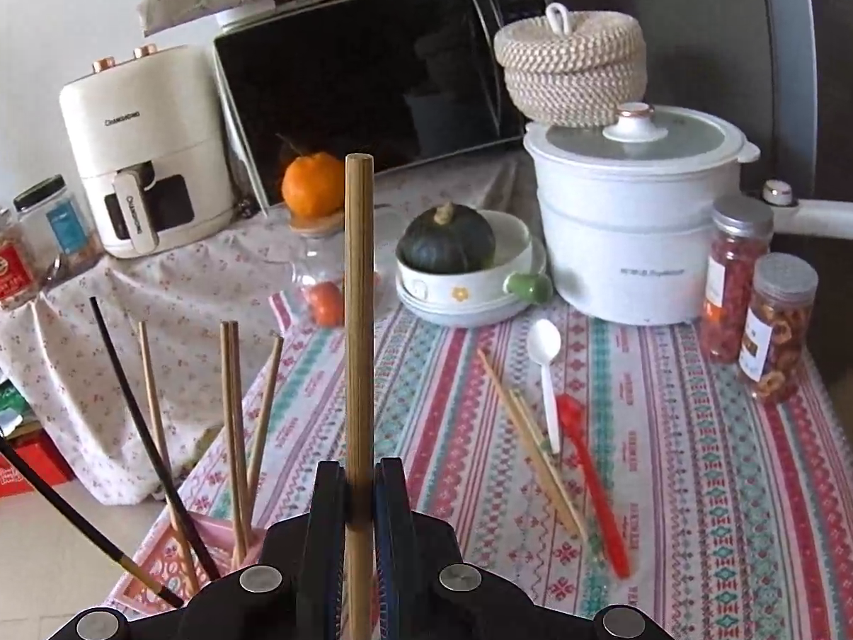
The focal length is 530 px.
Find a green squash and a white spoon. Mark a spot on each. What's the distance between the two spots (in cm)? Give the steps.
Green squash: pixel (449, 238), depth ≈ 53.7 cm
White spoon: pixel (544, 340), depth ≈ 49.5 cm
Offset in the image plane ≈ 13.8 cm
Depth offset = 53.7 − 49.5 = 4.2 cm
Straight-line distance = √(offset in the image plane² + depth offset²) = √(13.8² + 4.2²) = 14.4 cm
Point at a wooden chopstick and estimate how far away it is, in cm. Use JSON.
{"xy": [568, 519], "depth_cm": 34.0}
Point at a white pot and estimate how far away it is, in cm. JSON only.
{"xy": [626, 193], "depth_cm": 40.0}
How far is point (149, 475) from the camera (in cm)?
77.9
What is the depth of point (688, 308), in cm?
44.5
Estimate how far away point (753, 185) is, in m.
0.54
